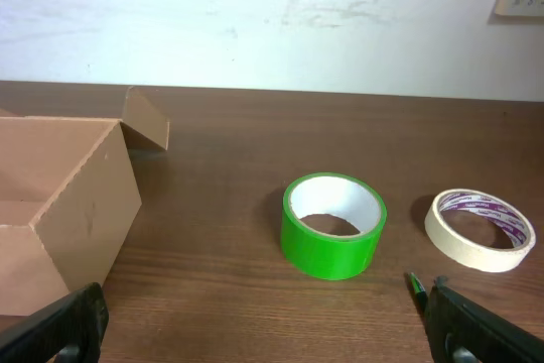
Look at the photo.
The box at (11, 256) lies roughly 0.191 m from the fingertips.
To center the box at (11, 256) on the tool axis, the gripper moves 0.159 m to the left and 0.055 m down.
